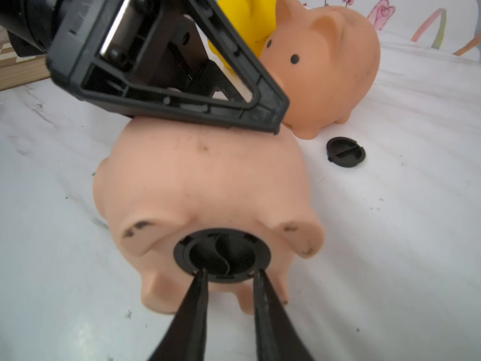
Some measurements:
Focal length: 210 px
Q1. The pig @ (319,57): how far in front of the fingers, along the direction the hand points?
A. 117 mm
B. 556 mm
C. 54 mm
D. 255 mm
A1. A

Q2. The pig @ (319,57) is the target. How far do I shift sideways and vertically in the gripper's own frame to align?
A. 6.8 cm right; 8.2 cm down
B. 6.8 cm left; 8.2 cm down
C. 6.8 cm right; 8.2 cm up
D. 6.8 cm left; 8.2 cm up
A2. C

